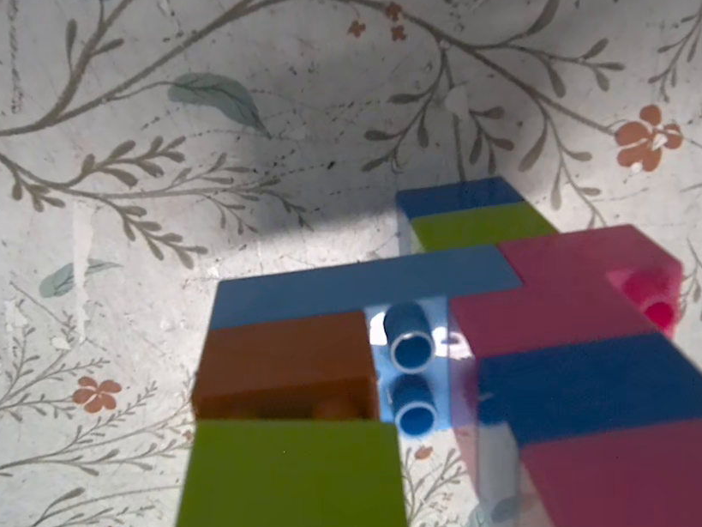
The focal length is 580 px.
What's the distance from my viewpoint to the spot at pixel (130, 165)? ~15.1 centimetres
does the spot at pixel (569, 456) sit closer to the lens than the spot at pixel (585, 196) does Yes
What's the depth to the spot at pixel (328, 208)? ~16.4 centimetres
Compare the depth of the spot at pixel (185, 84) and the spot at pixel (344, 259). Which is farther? The spot at pixel (344, 259)
